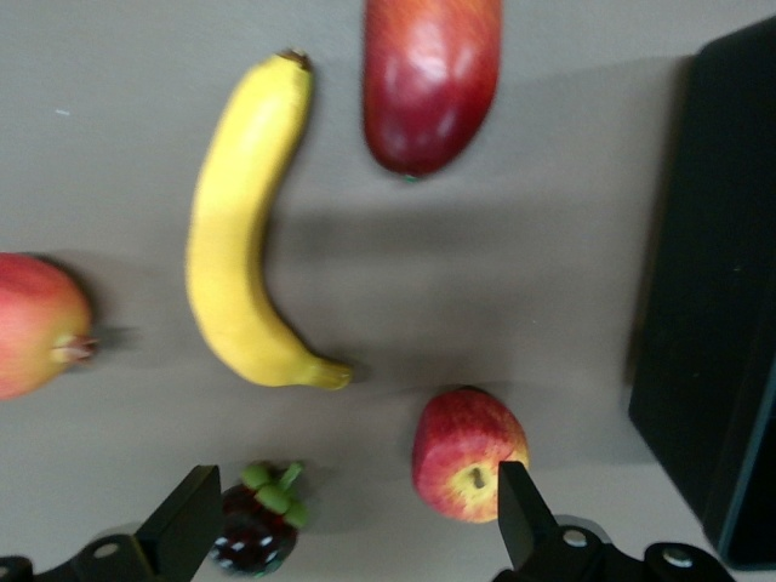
(1) Suppose the banana gets packed so it sits right over the apple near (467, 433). In the photo, does the banana move right or left?
Solution: Right.
(2) If the gripper moves left in the camera's view, relative to the apple is it heading toward it or away from it?
Solution: Away from it.
(3) Suppose someone pokes the banana so it slides right in the picture; does it go away from the centre or toward the centre of the frame?
Solution: Toward the centre.
